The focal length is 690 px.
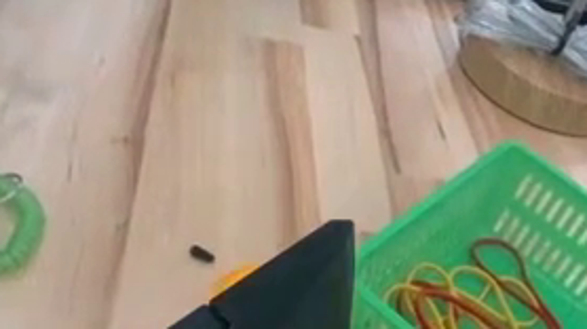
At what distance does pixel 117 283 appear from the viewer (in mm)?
317

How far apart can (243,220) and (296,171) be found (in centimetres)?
5.0

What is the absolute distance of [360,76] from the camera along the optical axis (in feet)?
1.582

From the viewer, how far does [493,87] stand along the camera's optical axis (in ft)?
1.608

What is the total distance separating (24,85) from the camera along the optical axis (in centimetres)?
39.9

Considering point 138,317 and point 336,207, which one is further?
point 336,207

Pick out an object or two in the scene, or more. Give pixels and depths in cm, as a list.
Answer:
- green tray (482, 306): 33.2 cm

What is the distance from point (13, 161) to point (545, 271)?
0.904 feet

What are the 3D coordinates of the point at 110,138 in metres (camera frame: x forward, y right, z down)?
(0.383, -0.093, -0.014)

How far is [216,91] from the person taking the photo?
0.433 m

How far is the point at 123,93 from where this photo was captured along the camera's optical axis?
0.413 m

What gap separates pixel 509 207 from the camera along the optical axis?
36.8 centimetres

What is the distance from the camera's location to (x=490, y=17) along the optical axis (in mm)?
487

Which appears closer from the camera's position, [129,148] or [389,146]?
[129,148]

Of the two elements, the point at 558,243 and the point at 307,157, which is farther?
the point at 307,157

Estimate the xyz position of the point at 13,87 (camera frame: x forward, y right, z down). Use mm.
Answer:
(396, -145, -42)

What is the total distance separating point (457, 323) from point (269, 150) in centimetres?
14.5

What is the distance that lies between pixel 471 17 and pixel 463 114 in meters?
0.077
